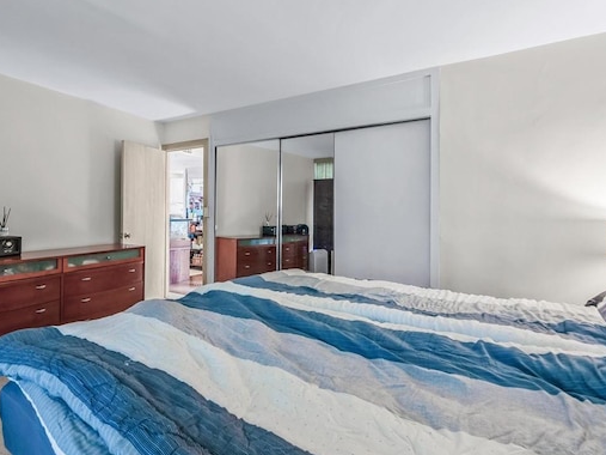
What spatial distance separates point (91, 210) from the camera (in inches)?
152

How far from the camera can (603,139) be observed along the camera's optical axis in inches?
101

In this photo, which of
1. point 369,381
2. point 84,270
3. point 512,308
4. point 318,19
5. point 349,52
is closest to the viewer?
point 369,381

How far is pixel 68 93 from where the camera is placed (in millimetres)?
3517

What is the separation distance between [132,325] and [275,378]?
661mm

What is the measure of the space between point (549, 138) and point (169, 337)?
2936mm

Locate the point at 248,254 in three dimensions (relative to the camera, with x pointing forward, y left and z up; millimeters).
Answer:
(4229, 688, -323)

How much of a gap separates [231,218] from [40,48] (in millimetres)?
2525

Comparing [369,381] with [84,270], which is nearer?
[369,381]

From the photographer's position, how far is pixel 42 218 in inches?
132

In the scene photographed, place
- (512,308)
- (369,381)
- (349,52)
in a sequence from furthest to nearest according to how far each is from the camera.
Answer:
1. (349,52)
2. (512,308)
3. (369,381)

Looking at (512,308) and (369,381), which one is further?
(512,308)

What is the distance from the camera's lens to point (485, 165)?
2.94 meters

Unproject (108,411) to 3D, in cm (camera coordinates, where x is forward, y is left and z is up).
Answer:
(82, 47, -44)

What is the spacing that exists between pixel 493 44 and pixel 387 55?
2.49 ft

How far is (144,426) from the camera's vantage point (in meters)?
0.75

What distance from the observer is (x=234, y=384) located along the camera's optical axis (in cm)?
101

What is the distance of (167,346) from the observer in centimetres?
118

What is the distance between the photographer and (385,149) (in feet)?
11.2

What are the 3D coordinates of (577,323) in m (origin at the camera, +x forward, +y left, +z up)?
(1.61, -1.18, -0.41)

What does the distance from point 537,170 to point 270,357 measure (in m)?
2.59

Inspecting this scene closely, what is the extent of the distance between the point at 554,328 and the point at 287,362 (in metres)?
1.20

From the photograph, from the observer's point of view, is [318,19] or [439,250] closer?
[318,19]
